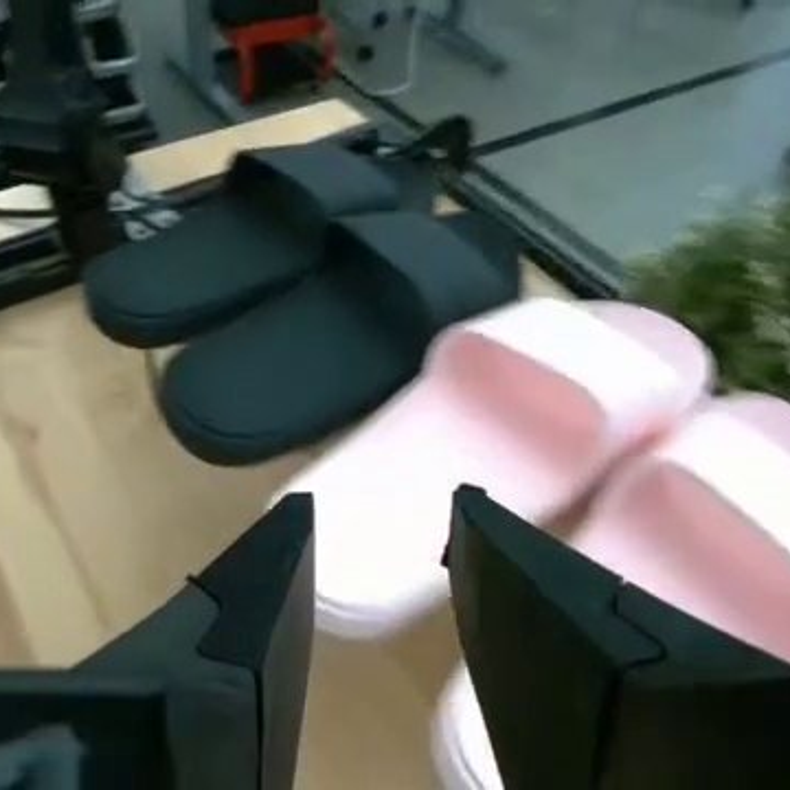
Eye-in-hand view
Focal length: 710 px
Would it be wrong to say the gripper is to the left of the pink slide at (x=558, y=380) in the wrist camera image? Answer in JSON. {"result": "no"}
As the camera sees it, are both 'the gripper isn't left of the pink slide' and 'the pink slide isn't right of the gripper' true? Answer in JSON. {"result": "no"}
